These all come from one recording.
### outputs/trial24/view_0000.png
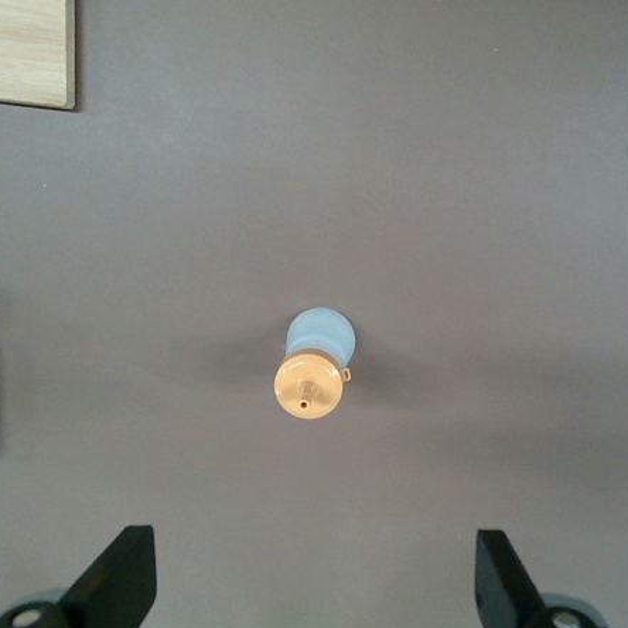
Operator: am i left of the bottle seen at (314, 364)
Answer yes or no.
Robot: no
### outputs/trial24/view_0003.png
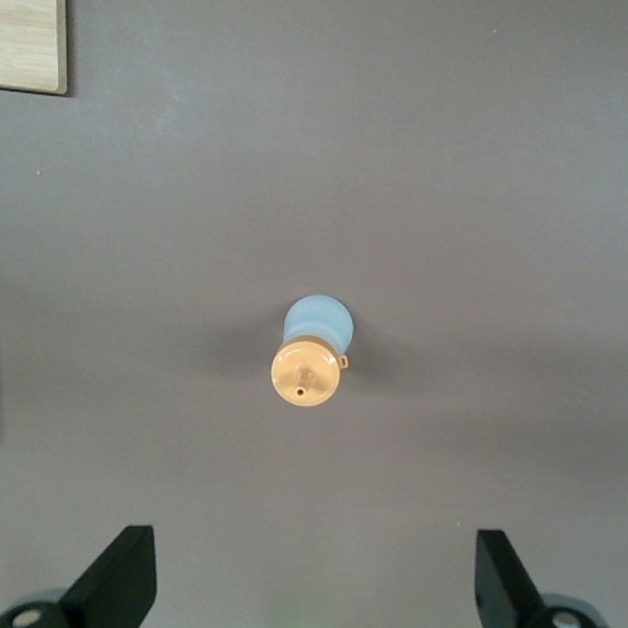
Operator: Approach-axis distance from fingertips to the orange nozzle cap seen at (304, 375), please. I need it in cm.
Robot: about 25 centimetres
